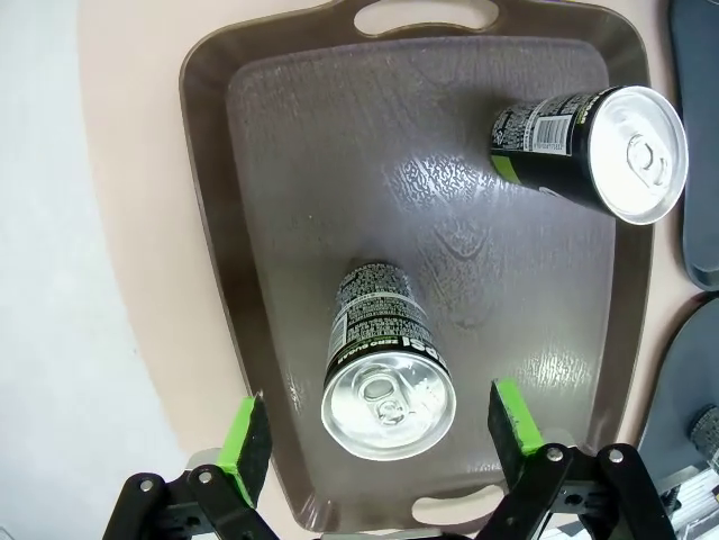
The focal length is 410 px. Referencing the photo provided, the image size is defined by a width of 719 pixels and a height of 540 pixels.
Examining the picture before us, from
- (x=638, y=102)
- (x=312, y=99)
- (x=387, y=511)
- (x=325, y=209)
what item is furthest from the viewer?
(x=387, y=511)

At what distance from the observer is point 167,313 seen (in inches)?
10.59

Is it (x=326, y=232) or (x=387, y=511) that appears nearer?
(x=326, y=232)

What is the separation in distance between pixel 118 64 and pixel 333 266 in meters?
0.200

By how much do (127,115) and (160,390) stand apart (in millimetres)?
210

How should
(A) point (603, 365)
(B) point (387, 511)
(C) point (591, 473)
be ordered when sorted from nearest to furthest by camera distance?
(C) point (591, 473) → (A) point (603, 365) → (B) point (387, 511)

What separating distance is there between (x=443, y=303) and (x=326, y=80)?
158mm

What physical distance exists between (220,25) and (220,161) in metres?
0.087

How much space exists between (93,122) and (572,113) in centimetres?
28.0

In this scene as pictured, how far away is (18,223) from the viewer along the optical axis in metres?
0.244

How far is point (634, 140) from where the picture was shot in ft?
0.385

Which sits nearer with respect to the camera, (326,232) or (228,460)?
(228,460)

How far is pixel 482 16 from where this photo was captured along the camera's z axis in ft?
0.663

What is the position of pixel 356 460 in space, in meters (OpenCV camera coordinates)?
(-0.002, 0.151, 0.310)

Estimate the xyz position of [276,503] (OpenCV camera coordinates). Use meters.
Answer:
(-0.077, 0.212, 0.335)

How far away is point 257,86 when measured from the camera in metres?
0.219

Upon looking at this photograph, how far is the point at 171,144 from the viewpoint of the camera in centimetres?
23.0

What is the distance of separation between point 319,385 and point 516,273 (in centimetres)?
15.7

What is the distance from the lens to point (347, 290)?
0.224 m

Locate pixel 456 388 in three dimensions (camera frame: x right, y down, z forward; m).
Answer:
(0.072, 0.083, 0.287)

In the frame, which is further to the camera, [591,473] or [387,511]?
[387,511]

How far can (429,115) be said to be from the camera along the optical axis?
0.739 feet

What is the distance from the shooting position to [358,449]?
0.509 feet
